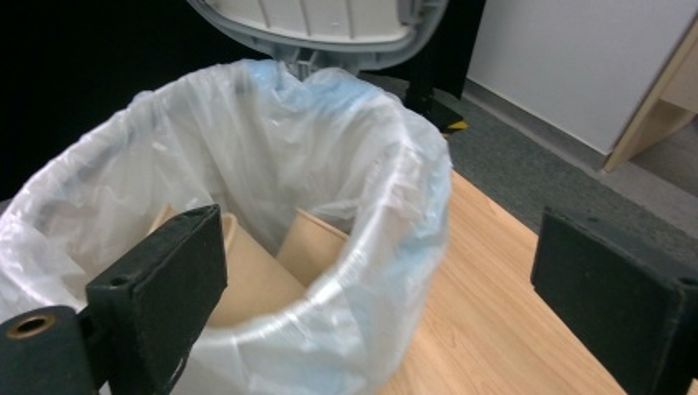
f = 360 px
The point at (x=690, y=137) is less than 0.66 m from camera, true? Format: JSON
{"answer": false}

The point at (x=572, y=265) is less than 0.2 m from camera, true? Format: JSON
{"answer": true}

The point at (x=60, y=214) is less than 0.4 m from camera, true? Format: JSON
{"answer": true}

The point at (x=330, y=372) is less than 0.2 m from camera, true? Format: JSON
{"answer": true}

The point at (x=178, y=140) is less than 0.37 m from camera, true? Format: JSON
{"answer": true}

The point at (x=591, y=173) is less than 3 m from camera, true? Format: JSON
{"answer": true}

